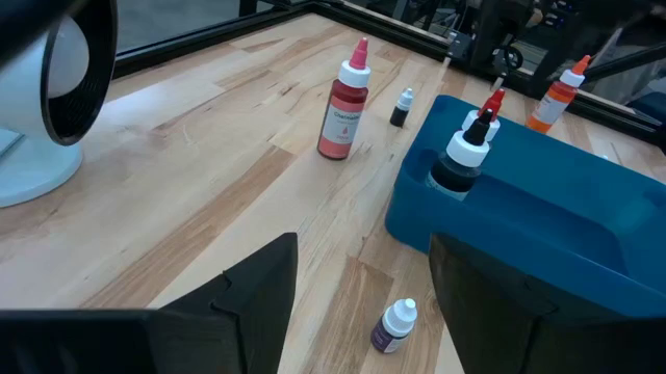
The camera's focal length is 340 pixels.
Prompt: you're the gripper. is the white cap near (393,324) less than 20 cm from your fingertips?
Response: yes

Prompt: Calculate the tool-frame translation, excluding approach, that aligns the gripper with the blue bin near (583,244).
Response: right: 24.8 cm, down: 11.7 cm

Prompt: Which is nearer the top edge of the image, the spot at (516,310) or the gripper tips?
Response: the gripper tips

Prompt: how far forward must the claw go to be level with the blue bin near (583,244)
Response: 21.2 cm

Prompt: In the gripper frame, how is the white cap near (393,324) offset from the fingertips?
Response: right: 2.4 cm, down: 8.6 cm, forward: 6.2 cm

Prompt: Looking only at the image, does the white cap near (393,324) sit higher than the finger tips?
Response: no

